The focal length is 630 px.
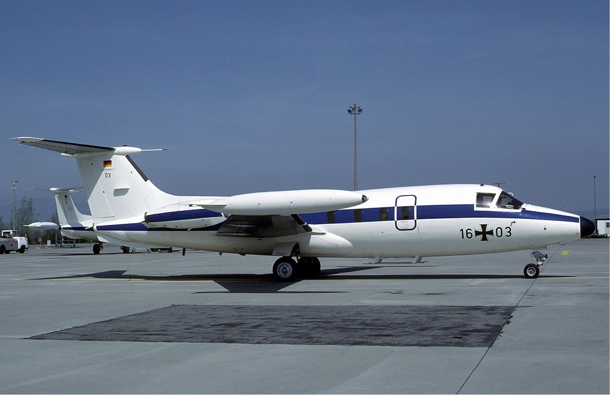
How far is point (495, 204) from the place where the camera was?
62.5ft

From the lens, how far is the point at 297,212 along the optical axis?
1761 cm

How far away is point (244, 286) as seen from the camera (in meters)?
18.9

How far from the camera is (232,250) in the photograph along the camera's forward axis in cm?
2150

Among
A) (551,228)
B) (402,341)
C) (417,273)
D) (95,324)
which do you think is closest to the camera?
(402,341)

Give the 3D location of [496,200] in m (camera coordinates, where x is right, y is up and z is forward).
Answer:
(5.77, -0.08, 19.12)

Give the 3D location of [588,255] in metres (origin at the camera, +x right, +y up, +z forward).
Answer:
(14.36, -2.92, 32.16)

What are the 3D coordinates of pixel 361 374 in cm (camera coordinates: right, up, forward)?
(63, -200, 717)

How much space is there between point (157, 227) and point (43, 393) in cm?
1530

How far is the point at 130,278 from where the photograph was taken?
2303 centimetres

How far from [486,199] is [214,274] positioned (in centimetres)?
1055

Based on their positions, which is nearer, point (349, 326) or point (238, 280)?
point (349, 326)

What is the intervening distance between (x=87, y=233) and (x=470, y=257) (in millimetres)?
27940

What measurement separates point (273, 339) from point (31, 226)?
1928 inches

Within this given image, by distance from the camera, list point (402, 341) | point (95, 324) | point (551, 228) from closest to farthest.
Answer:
point (402, 341) → point (95, 324) → point (551, 228)

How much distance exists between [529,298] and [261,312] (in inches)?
233

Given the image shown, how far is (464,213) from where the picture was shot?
19.0 m

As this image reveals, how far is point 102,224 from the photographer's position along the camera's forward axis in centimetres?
2234

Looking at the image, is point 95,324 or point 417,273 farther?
point 417,273

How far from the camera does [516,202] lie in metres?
19.0

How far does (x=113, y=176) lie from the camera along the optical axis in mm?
22266

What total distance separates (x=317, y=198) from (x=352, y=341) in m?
8.35

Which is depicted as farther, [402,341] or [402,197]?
[402,197]
